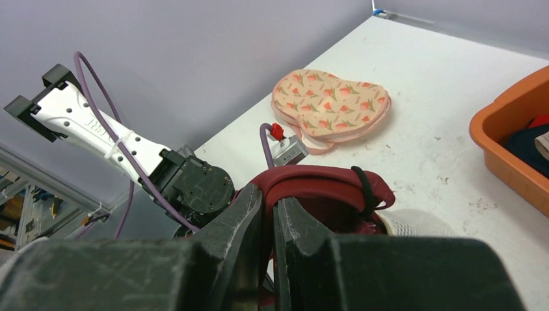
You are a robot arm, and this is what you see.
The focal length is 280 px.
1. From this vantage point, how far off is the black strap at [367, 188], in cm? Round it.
Looks like 16 cm.
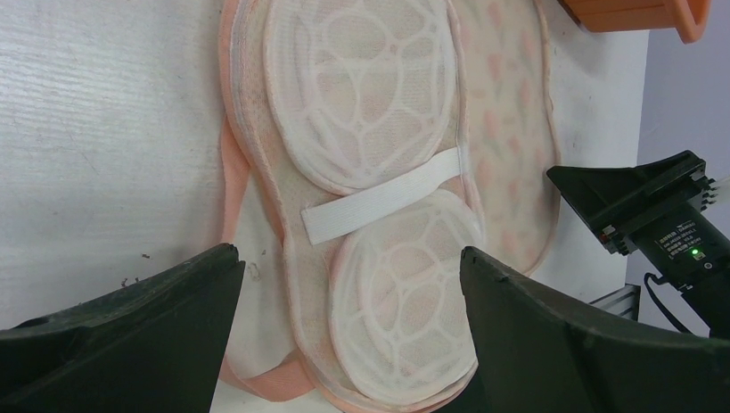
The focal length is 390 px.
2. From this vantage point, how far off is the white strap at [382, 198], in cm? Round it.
Looks like 24 cm.
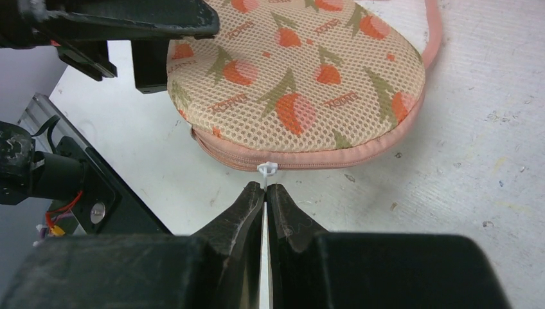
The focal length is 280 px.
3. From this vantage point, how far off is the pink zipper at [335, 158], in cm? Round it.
Looks like 14 cm.
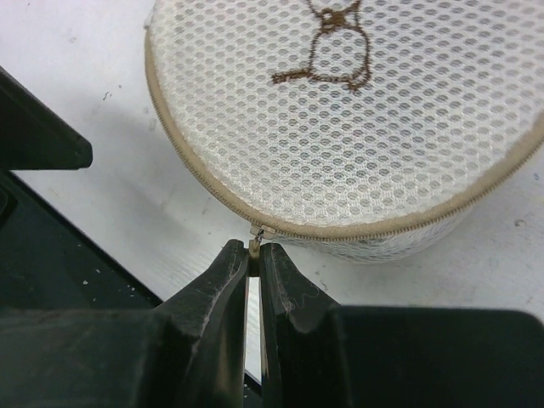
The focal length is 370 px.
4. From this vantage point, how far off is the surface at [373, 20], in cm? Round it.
Looks like 14 cm.
